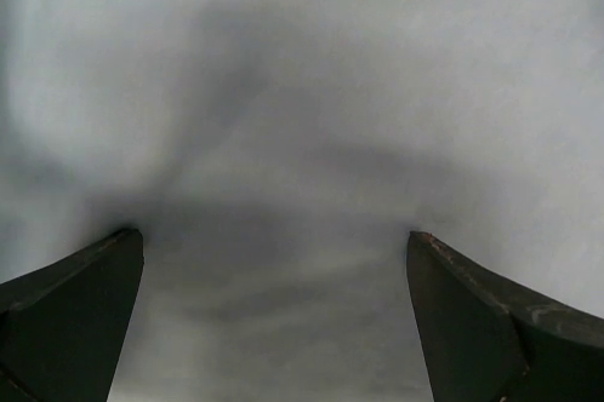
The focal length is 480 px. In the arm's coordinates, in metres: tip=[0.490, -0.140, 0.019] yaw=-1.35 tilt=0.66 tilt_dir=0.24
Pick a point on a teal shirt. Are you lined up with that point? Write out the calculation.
Teal shirt: at (298, 75)
Spot straight below the gripper: (272, 240)
Offset right in the image ≈ 0.008 m
Offset up in the image ≈ 0.050 m
Image right, in the arm's axes = (cos(yaw), sin(yaw)) = (cos(-1.35), sin(-1.35)) = (0.219, -0.976)
Image up, in the arm's axes = (-sin(yaw), cos(yaw)) = (0.976, 0.219)
Move = offset right × image right + offset up × image up = 0.008 × (0.219, -0.976) + 0.050 × (0.976, 0.219) = (0.051, 0.003) m
Goal = tip + move = (0.490, -0.140) + (0.051, 0.003) = (0.541, -0.137) m
Distance to move = √(0.051² + 0.003²) = 0.051 m
Lined up (within 0.02 m)? 0.051 ≥ 0.02, so no
